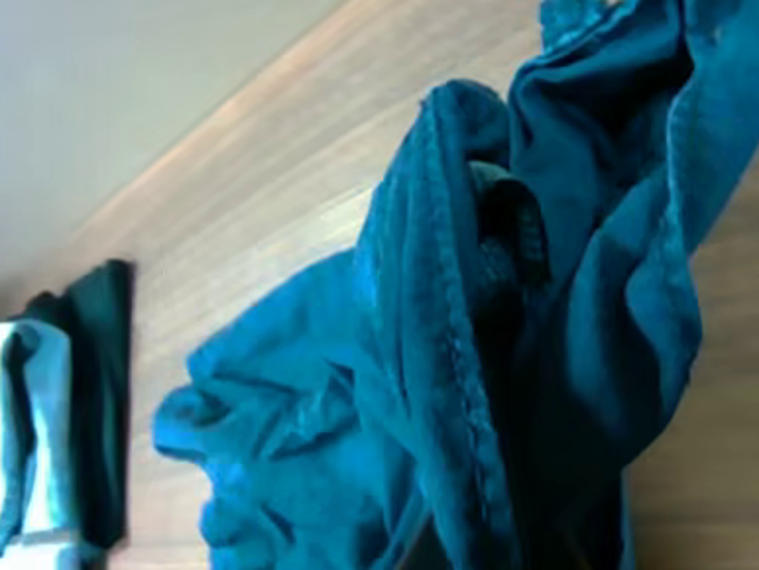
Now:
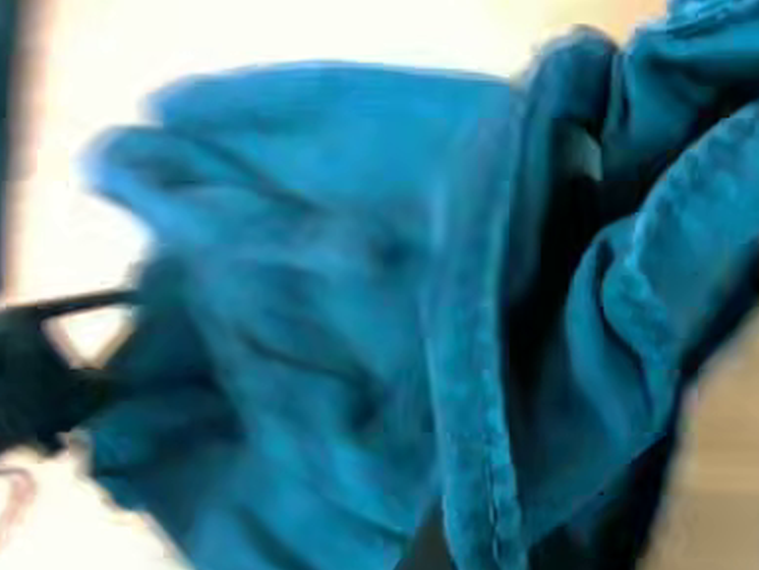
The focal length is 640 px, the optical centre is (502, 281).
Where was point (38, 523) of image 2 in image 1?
out of view
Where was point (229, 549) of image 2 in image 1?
out of view
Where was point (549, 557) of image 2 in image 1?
on the gripper
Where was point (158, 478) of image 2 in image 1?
out of view
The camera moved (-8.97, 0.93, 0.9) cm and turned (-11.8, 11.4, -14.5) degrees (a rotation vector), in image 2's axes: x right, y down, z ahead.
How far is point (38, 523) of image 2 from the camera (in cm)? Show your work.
In image 1: out of view, so can't triangulate
Estimated depth ≈ 42.0 cm
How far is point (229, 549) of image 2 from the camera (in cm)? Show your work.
In image 1: out of view, so can't triangulate
Estimated depth ≈ 30.7 cm
